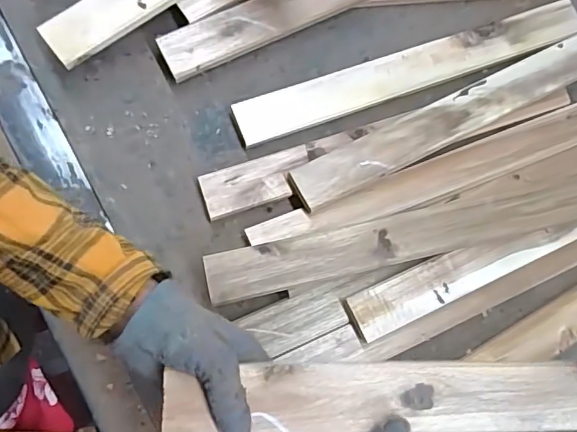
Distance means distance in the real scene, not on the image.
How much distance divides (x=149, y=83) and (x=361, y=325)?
0.355 m

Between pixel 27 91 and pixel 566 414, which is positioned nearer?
pixel 566 414

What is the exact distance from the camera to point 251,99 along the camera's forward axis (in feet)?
1.880

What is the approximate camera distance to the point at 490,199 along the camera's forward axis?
1.786ft

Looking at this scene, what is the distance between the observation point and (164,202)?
54.6 centimetres

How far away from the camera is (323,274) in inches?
19.83

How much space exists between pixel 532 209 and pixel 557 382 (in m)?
0.231

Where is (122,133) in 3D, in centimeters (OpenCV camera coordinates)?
(-18.0, -9.0, 55.2)

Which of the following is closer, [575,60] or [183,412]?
[183,412]

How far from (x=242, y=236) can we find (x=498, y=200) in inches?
11.10

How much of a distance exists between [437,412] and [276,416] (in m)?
0.118

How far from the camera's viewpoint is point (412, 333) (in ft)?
1.742

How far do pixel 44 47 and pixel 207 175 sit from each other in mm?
222

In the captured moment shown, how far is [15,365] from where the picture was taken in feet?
1.175

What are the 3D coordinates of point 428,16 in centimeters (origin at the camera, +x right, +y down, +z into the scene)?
(17.4, -24.9, 63.3)

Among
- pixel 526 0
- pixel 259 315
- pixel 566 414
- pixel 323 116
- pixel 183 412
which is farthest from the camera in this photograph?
pixel 526 0

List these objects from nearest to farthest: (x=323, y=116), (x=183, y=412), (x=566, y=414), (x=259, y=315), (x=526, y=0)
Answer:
(x=183, y=412) → (x=566, y=414) → (x=259, y=315) → (x=323, y=116) → (x=526, y=0)

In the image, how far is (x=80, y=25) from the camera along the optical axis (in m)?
0.522

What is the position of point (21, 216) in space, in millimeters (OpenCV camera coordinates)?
(-169, 1, 320)

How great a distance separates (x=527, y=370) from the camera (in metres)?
0.370

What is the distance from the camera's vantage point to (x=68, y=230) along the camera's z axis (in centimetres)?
32.7

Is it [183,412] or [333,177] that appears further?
[333,177]

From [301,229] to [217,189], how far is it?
0.100m
